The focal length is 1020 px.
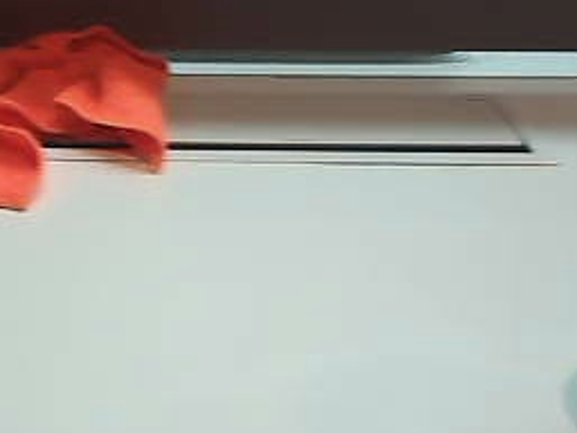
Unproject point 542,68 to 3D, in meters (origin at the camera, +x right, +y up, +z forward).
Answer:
(0.176, 0.103, 0.750)

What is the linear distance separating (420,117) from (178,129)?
0.156 m

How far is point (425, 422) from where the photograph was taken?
376 mm

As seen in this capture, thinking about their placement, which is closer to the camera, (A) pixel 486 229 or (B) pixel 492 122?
(A) pixel 486 229

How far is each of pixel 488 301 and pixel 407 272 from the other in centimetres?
4.0

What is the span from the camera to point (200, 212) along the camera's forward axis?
524 mm

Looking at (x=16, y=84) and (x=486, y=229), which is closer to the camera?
(x=486, y=229)

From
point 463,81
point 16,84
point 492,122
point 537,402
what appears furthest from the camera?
point 463,81

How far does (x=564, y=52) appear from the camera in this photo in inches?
28.55

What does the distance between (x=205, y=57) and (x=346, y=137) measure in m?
0.154

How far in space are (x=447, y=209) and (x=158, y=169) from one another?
159 millimetres

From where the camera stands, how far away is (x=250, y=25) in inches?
27.29

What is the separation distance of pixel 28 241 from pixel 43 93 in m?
0.154

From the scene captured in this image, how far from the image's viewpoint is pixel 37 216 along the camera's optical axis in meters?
0.507

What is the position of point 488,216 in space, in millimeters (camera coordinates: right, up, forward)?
(102, -1, 539)

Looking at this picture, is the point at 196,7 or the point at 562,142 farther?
the point at 196,7

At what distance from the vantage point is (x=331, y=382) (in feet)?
1.293

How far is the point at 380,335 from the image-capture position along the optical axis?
0.427 m

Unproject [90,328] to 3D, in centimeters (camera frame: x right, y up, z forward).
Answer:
(-8.2, -4.7, 41.7)

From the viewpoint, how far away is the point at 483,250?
50.4 centimetres

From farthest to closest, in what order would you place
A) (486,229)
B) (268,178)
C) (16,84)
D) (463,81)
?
1. (463,81)
2. (16,84)
3. (268,178)
4. (486,229)

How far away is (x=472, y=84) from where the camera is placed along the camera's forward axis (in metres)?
0.725

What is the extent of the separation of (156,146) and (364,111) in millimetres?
161
